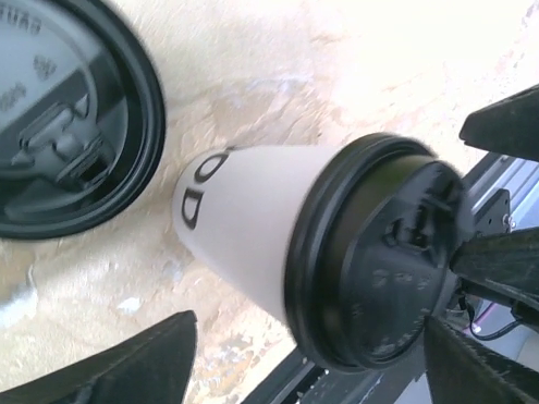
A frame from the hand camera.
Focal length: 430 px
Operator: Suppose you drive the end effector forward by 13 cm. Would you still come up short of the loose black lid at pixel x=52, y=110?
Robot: no
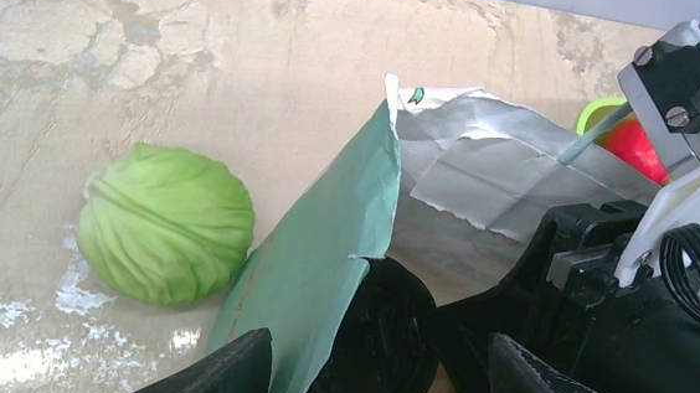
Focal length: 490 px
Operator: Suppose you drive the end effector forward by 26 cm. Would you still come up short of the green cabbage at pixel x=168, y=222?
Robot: no
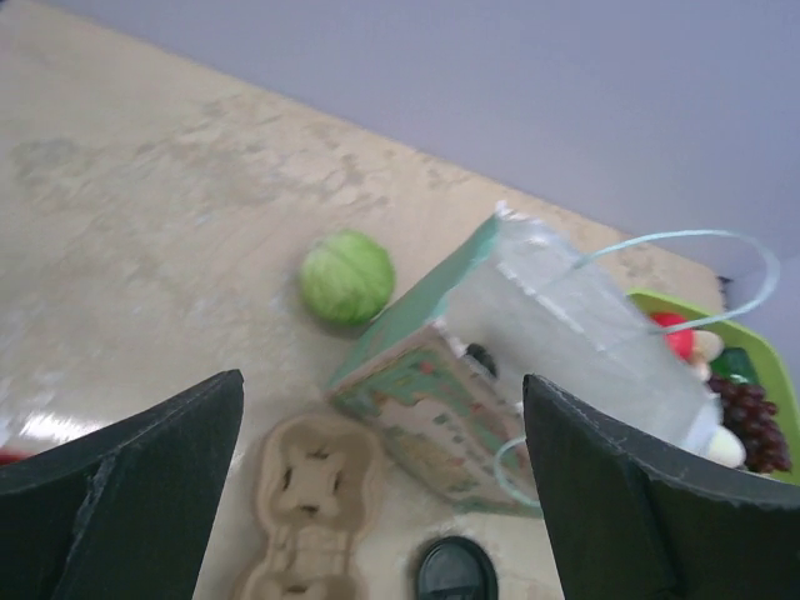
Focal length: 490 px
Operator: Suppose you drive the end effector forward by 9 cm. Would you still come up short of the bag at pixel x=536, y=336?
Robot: yes
